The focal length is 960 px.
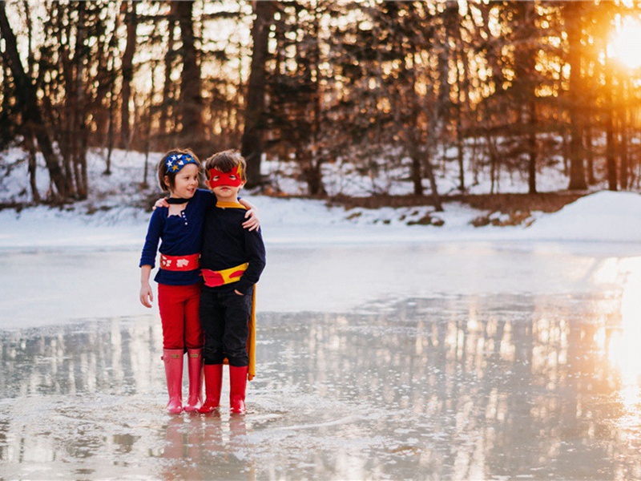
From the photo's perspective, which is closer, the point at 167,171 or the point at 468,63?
the point at 167,171

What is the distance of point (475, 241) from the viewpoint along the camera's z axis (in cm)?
1955

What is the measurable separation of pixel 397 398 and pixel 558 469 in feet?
5.13

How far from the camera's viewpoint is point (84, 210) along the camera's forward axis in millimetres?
27719

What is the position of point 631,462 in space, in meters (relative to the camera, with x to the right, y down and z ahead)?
(1.37, 0.98, 4.22)

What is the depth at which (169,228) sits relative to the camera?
204 inches

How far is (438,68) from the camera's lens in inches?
1019

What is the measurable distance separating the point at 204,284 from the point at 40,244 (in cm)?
1475

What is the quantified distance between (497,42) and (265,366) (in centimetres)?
2109

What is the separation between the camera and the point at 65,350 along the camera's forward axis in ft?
23.7

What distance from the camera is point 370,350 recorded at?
7215 mm

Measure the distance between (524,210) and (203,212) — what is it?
2022 centimetres

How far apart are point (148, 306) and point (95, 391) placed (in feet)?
3.05

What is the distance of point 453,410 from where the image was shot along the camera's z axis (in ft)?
17.2

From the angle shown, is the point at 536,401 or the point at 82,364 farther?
the point at 82,364

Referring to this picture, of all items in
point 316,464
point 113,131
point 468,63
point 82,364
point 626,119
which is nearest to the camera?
point 316,464

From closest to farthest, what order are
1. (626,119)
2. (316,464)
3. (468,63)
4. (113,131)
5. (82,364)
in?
1. (316,464)
2. (82,364)
3. (468,63)
4. (113,131)
5. (626,119)

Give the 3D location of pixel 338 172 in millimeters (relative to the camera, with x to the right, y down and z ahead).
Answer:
(539, -2025, 28750)

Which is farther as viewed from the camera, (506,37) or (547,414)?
(506,37)

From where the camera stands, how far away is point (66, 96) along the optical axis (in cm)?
2866

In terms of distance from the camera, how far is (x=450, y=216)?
2550cm

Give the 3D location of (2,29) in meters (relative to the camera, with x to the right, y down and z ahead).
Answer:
(-9.45, -6.28, 28.58)

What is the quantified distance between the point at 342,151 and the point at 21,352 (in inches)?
845
